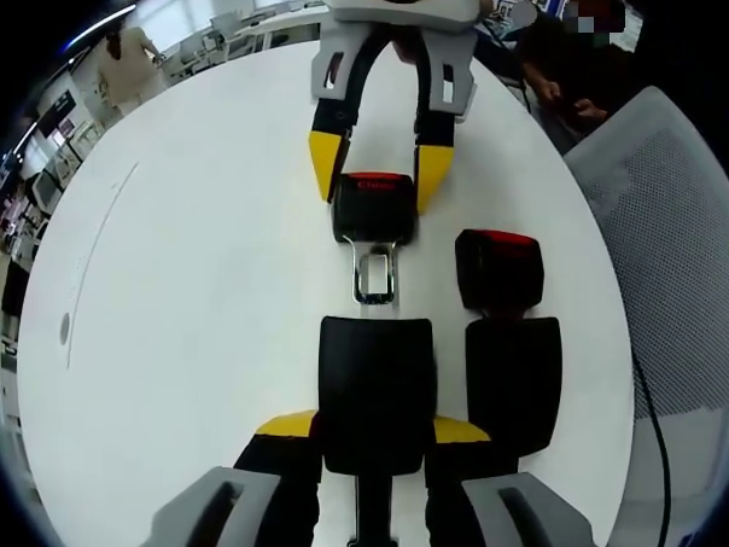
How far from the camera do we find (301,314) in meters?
0.15

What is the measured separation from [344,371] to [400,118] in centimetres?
23.7

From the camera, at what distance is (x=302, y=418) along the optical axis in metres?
0.09

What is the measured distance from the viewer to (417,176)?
156mm

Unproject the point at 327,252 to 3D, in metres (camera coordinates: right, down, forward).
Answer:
(-0.023, -0.013, 0.162)

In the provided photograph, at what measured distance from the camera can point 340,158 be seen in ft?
0.52

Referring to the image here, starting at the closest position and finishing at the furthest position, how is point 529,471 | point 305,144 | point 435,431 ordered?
point 435,431 < point 529,471 < point 305,144

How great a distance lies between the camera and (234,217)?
0.17 meters

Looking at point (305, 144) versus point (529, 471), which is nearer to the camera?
point (529, 471)

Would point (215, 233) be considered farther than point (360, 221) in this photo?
Yes

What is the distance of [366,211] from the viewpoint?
14.8 centimetres

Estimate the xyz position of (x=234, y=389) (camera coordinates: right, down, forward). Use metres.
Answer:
(-0.078, 0.068, 0.127)

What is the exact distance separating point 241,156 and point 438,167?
0.18 m

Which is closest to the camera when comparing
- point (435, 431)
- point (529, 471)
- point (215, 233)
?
point (435, 431)

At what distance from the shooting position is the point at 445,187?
0.607 feet

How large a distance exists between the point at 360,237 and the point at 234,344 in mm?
102

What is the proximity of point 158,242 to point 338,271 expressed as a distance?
0.547 feet

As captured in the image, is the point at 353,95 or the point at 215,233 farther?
the point at 215,233

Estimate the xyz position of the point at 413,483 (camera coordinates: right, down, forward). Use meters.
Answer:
(0.027, 0.118, 0.106)

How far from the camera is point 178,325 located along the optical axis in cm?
14.2

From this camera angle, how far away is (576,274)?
158 millimetres

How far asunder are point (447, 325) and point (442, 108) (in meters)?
0.13

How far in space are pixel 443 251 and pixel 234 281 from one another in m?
0.14
